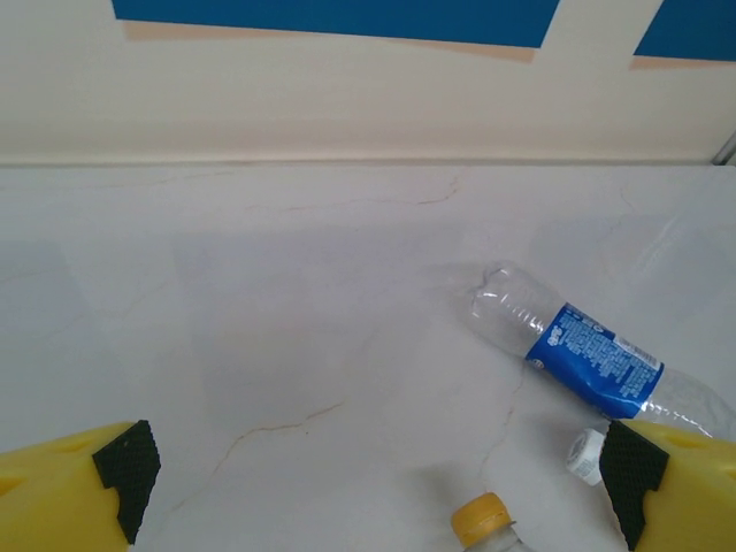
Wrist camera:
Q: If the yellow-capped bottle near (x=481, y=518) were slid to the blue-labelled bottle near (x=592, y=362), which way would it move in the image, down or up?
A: up
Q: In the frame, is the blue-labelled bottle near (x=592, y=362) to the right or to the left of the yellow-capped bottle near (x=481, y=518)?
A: right
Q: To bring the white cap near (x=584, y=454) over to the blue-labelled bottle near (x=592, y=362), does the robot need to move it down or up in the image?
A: up
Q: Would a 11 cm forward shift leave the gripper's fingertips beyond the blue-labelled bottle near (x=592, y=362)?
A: No
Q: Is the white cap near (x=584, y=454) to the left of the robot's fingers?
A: No
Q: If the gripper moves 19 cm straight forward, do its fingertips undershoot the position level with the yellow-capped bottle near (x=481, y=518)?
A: No
